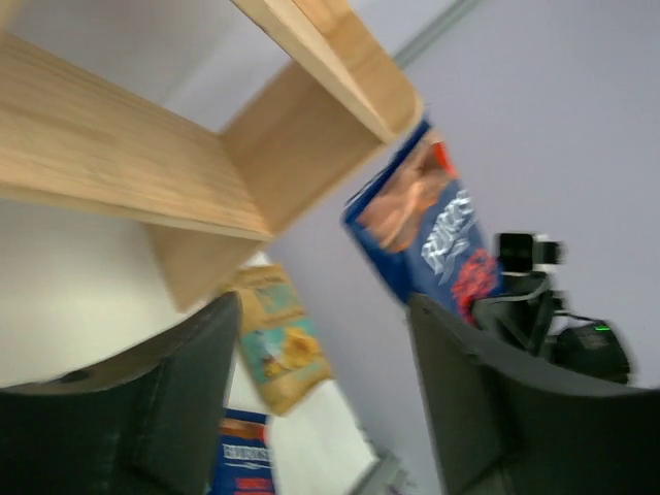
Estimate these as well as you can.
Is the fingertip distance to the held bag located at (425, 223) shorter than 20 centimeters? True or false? True.
